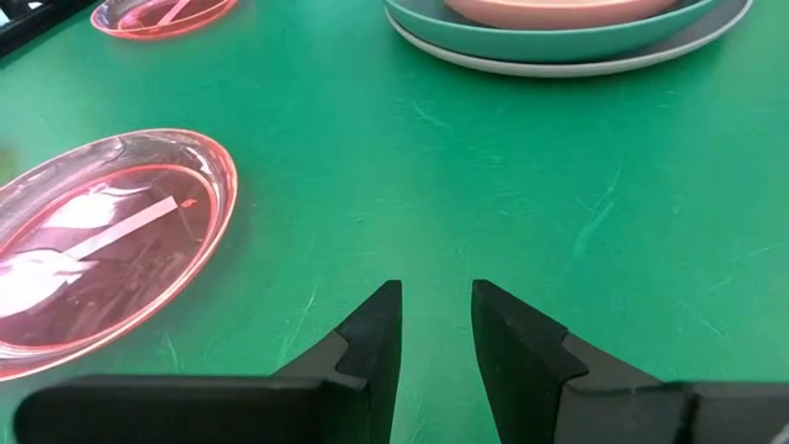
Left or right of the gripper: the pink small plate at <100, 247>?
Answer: left
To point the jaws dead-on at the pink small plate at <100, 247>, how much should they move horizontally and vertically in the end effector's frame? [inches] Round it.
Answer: 6 to the left; 1 down
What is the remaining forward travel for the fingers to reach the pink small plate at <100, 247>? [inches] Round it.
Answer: 3
